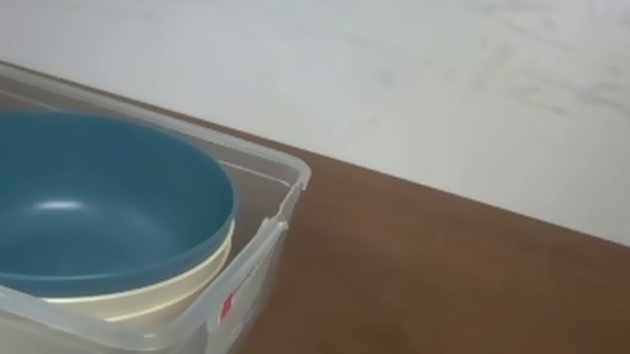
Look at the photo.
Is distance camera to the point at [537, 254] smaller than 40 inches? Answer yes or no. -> Yes.
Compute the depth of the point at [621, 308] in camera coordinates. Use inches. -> 18.7 inches.
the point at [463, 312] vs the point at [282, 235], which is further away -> The point at [463, 312].
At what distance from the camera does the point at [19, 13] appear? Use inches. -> 26.8 inches.
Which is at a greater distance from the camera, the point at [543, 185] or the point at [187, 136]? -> The point at [543, 185].
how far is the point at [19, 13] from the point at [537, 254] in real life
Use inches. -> 23.3 inches.
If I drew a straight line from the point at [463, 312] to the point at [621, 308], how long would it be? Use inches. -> 6.0 inches.
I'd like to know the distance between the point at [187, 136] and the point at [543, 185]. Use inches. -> 15.7 inches.
